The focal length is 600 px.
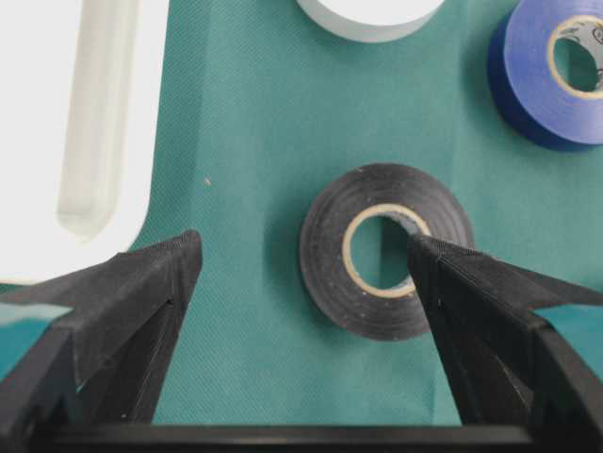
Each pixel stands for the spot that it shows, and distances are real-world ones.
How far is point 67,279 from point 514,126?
209mm

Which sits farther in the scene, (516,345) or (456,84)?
(456,84)

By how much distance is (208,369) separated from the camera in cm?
24.1

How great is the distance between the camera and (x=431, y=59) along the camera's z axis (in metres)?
0.266

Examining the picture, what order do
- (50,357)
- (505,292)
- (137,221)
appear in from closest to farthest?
(50,357) → (505,292) → (137,221)

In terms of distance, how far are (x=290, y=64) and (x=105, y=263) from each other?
150 millimetres

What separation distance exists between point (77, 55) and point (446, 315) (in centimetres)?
18.7

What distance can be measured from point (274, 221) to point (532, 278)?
14.4cm

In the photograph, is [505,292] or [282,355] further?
[282,355]

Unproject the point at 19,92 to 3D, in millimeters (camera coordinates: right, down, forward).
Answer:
(-110, -52, 242)

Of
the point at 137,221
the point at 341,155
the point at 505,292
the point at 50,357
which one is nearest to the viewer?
the point at 50,357

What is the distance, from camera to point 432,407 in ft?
0.817

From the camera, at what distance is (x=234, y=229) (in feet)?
0.812

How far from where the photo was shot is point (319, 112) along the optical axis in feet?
0.844

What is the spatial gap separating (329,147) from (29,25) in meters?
0.134

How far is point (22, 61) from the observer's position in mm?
243

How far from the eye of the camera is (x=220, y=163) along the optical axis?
250mm

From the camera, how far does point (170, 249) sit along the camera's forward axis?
15.3 cm

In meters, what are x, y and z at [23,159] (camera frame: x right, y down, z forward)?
(-0.107, -0.025, 0.239)

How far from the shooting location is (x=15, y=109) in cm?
24.1

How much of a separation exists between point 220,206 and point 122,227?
0.173 ft

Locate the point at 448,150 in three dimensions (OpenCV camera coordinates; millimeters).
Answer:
(69, -32, 262)

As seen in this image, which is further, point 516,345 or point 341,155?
point 341,155
